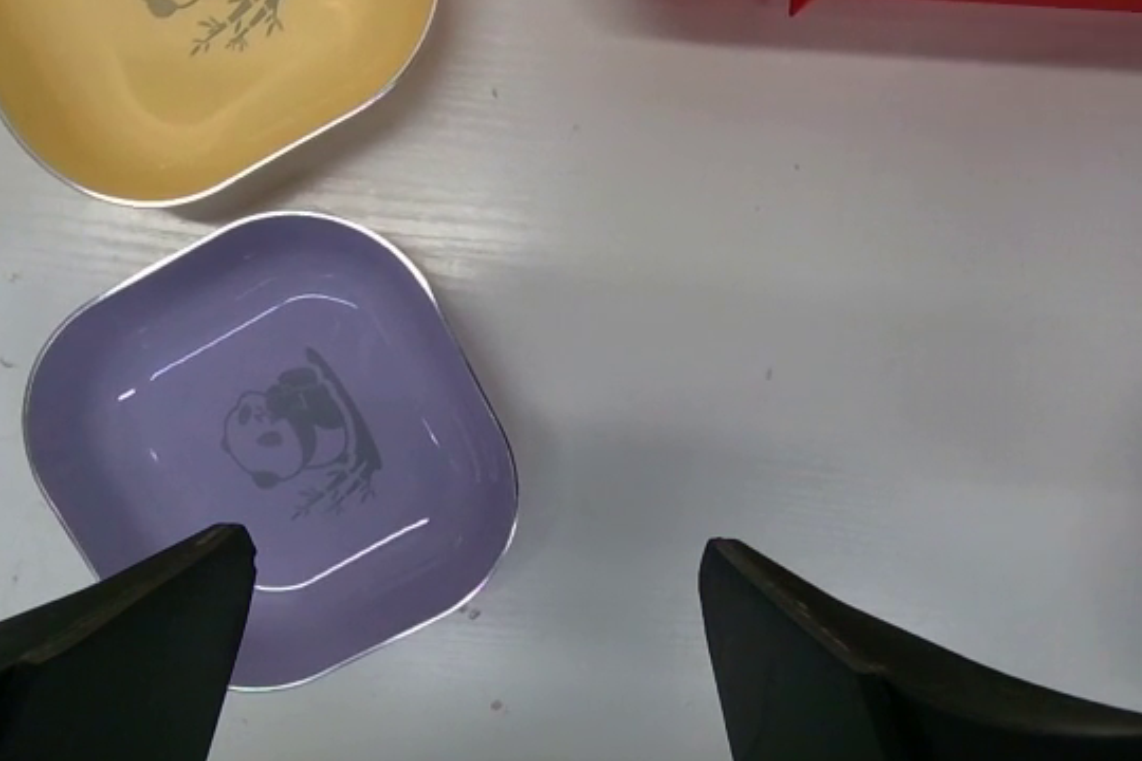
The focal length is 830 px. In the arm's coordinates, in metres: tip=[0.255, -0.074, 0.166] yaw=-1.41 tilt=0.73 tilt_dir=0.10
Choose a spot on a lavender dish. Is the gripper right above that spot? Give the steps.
Lavender dish: pixel (273, 449)
Going straight down, the gripper lands at: (468, 439)
Error right in the picture ≈ -0.070 m
Error up in the picture ≈ -0.004 m
Picture right, in the arm's axes = (cos(yaw), sin(yaw)) = (cos(-1.41), sin(-1.41)) = (0.160, -0.987)
Picture up, in the arm's axes = (-sin(yaw), cos(yaw)) = (0.987, 0.160)
Move = error right * picture right + error up * picture up = -0.070 * (0.160, -0.987) + (-0.004) * (0.987, 0.160) = (-0.015, 0.068) m
New position = tip + move = (0.255, -0.074) + (-0.015, 0.068) = (0.240, -0.006) m
Distance to move = sqrt((-0.015)^2 + 0.068^2) = 0.070 m
Lined up (within 0.02 m)? 0.070 >= 0.02, so no
